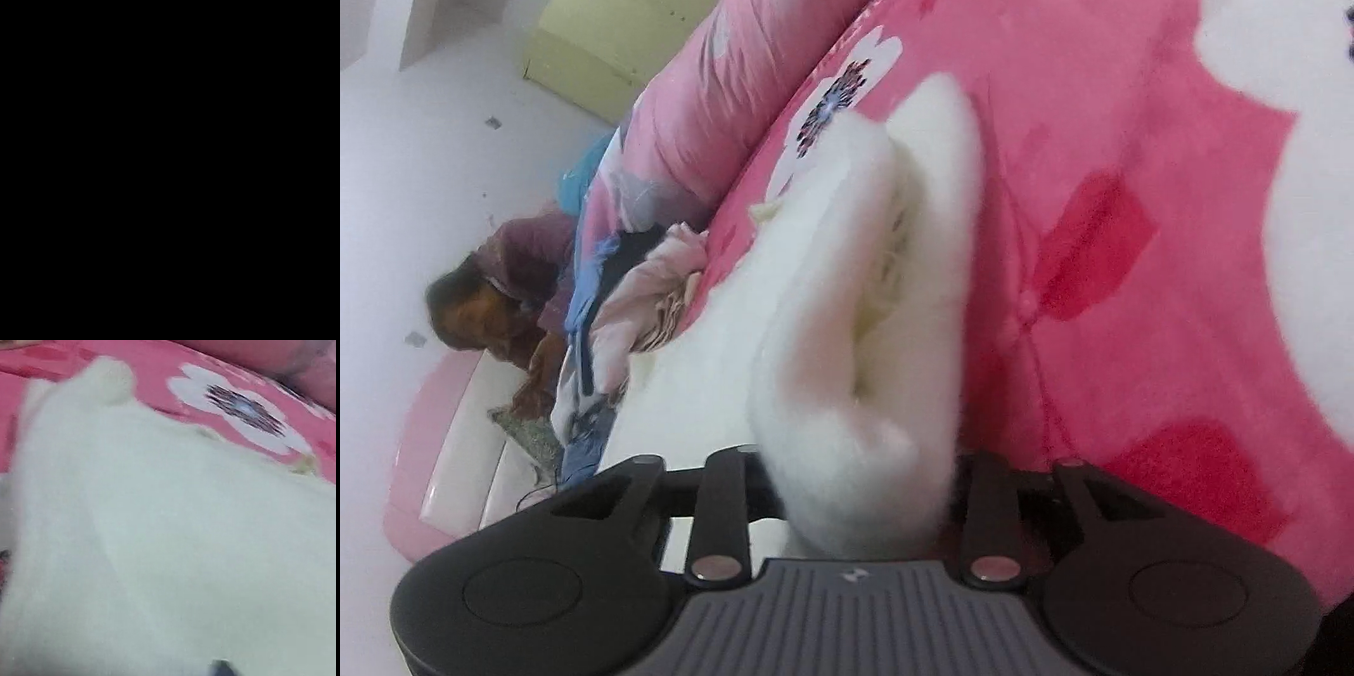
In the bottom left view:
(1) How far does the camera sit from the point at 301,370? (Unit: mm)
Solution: 940 millimetres
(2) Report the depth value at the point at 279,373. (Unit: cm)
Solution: 91.4 centimetres
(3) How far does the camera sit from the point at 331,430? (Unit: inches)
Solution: 33.1 inches
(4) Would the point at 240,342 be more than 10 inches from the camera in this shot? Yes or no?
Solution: Yes
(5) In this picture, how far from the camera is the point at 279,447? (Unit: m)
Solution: 0.563 metres
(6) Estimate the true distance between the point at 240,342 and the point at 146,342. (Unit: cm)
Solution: 21.1 centimetres
